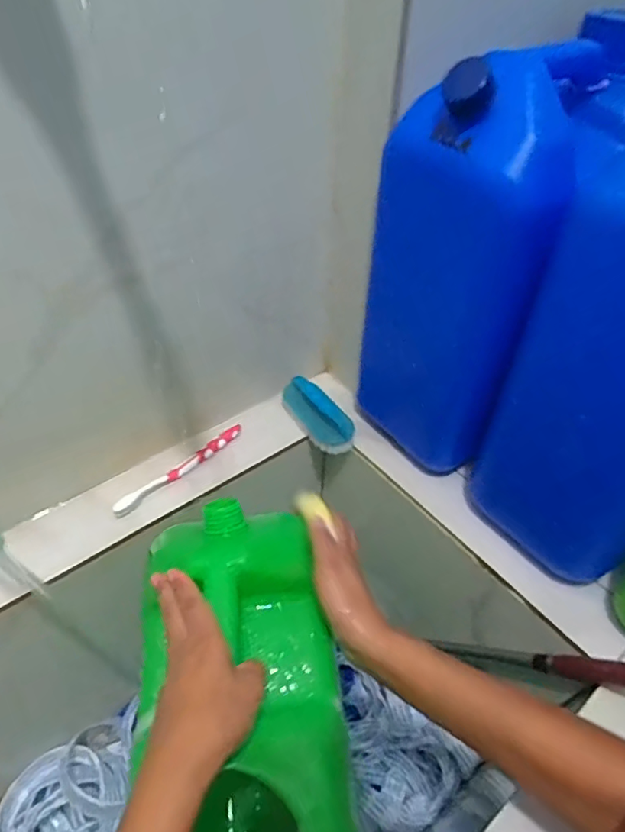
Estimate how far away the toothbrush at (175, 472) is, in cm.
63.0
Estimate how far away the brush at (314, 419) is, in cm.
69.1
